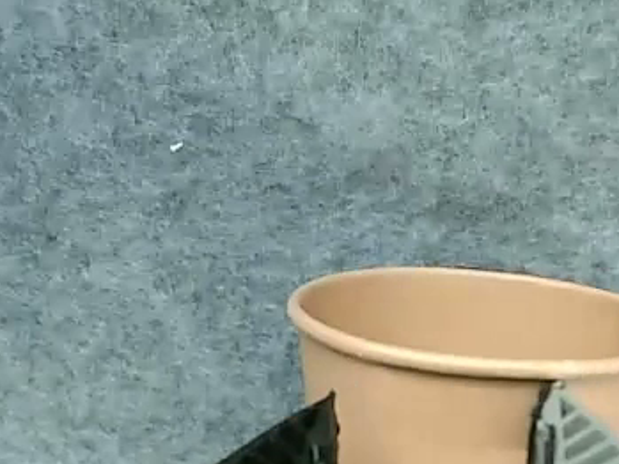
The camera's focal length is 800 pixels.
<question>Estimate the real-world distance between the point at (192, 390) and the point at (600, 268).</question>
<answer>Approx. 10.6 centimeters.</answer>
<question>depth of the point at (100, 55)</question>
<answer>Approx. 19.0 centimeters.</answer>
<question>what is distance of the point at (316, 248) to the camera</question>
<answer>Approx. 19.1 centimeters.</answer>
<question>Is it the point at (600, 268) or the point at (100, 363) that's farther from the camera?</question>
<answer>The point at (100, 363).</answer>
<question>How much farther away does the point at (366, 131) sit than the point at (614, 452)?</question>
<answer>Approx. 7.3 centimeters.</answer>
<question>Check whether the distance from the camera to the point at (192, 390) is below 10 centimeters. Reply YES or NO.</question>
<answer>NO.</answer>
